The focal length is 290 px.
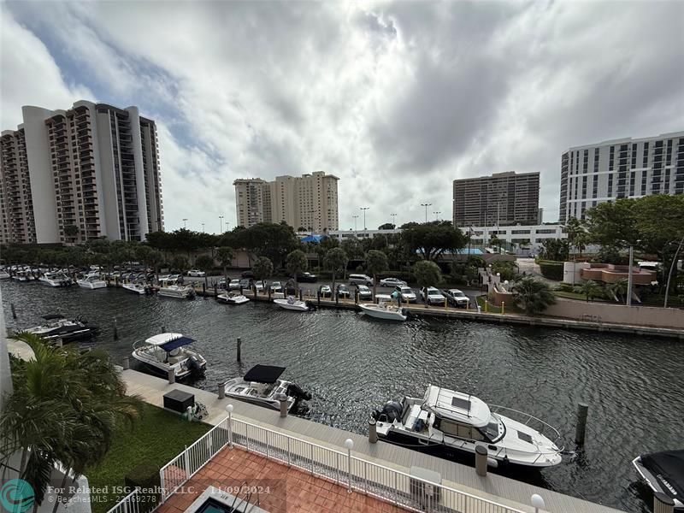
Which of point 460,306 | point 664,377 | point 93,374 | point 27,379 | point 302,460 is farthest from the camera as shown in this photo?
point 460,306

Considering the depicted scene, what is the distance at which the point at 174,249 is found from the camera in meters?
61.9

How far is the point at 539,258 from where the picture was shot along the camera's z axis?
184 ft

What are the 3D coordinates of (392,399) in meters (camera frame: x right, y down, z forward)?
(2.61, 7.34, 14.96)

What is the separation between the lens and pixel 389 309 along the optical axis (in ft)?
95.1

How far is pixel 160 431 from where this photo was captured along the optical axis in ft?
36.5

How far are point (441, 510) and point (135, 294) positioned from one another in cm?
4764

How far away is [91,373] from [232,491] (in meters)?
4.62

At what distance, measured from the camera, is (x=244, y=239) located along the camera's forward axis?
54750mm

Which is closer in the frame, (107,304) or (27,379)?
(27,379)

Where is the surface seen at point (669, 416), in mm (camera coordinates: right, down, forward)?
(15157, 7430, 13523)

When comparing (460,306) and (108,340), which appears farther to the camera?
(460,306)

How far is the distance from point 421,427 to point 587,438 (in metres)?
7.20

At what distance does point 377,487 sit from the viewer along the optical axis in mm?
7926

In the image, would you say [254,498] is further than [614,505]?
No

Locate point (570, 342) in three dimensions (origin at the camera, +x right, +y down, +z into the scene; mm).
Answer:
(17698, 6649, 22578)

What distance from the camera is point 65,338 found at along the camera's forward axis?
77.2ft

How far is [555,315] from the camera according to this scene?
2723cm

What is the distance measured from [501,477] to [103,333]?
101ft

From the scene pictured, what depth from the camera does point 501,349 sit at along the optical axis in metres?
21.4

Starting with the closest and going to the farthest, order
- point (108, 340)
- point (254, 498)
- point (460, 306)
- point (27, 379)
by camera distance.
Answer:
point (27, 379) < point (254, 498) < point (108, 340) < point (460, 306)

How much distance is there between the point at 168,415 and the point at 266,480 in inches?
259

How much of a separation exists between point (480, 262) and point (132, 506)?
4865 cm
